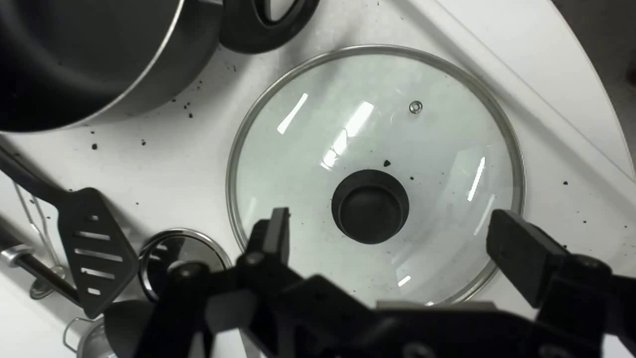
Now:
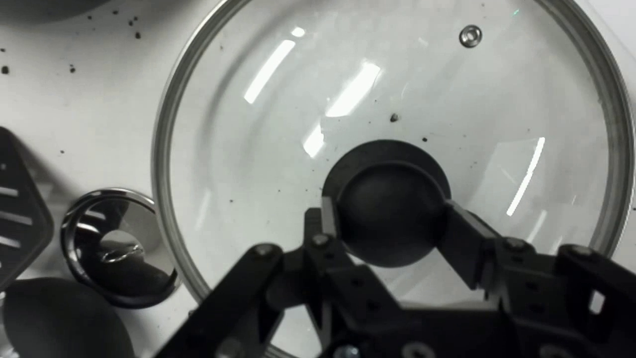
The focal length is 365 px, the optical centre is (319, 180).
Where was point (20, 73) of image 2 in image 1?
[105, 148]
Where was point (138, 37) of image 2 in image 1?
[191, 116]
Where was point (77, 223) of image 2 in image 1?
[150, 255]
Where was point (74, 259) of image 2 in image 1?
[148, 284]
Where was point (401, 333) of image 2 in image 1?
on the gripper
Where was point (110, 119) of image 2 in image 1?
[172, 177]
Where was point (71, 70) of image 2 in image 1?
[143, 144]
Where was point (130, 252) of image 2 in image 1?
hidden
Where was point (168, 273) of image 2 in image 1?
hidden
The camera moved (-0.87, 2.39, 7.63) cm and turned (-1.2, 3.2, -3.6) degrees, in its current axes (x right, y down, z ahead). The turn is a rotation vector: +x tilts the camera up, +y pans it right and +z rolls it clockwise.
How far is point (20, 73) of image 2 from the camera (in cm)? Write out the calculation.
Match in image 1: (105, 148)
Lens distortion: small
Without the rotation = (105, 148) rotated by (1.2, -3.2, 3.6) degrees = (79, 124)
Shift in x = 79 - 20 = 59 px
Pixels from centre = 79 - 319 = -240 px
Depth = (focal length · move right - pixels from centre · move ahead) / shift = (365 · (-0.87) - (-240) · 7.63) / 59 = (-317.55 - (-1831.2)) / 59 = 1513.65 / 59 = 25.7 cm
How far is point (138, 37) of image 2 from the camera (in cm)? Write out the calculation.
Match in image 1: (191, 116)
Lens distortion: small
Without the rotation = (191, 116) rotated by (1.2, -3.2, 3.6) degrees = (172, 98)
Shift in y = 98 - 37 = 61 px
Pixels from centre = 98 - 180 = -82 px
Depth = (focal length · move down - pixels from centre · move ahead) / shift = (365 · 2.39 - (-82) · 7.63) / 61 = (872.35 - (-625.66)) / 61 = 1498.01 / 61 = 24.6 cm
